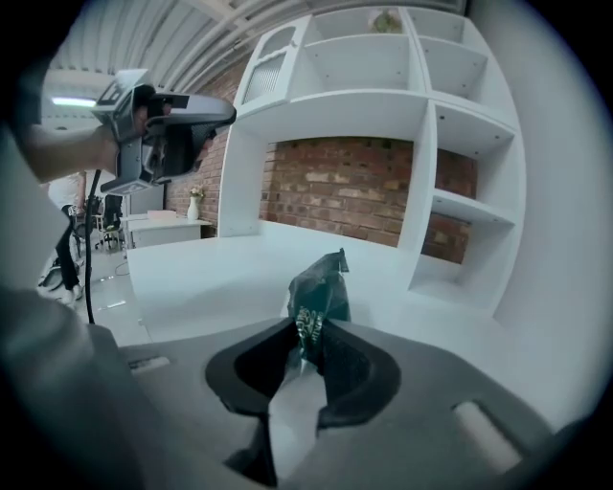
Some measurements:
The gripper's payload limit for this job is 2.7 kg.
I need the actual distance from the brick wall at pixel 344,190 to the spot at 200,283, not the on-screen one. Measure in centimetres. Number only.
64.7
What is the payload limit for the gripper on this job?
2.7 kg
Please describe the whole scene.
A gripper holds a dark green packet over a white desk with shelves above and beside it. Another gripper device is held up by a hand on the left. Behind them is a room with a table, a vase of flowers and people in the background.
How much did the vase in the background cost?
The photo can't show that.
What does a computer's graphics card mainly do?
It processes and draws the images shown on the screen.
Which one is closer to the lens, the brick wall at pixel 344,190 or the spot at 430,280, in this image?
spot at 430,280
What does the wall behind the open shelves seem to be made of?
It seems to be made of bricks.
